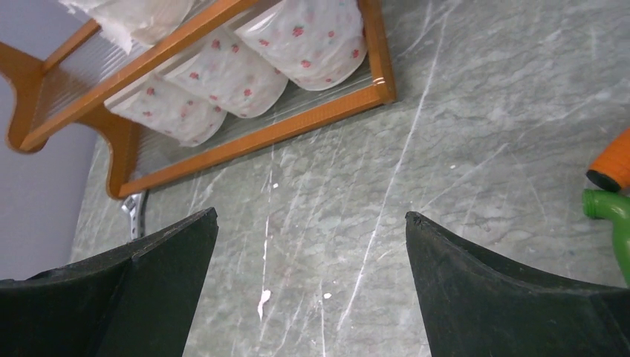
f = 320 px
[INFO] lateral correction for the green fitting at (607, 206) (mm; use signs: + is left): -195
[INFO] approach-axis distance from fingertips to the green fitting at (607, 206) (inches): 1.6
